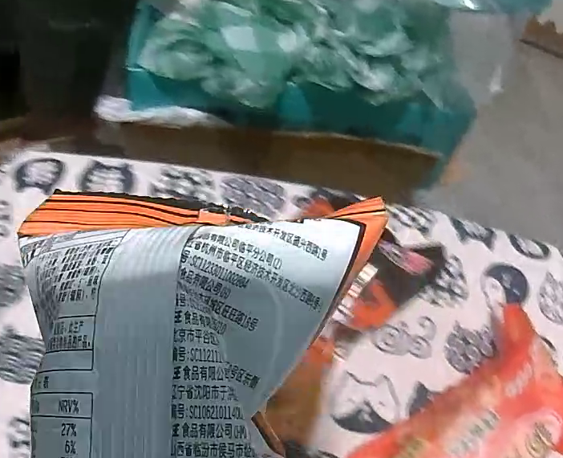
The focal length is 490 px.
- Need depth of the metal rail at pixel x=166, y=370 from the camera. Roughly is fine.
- Not in the image
- Point to a red snack packet, then give the depth in centimetres.
- x=481, y=450, 23 centimetres
- Tell me the distance from the camera to point x=145, y=214. Roughly is fine.
- 11 centimetres
- Depth reading at point x=429, y=99? Roughly is fine.
- 45 centimetres
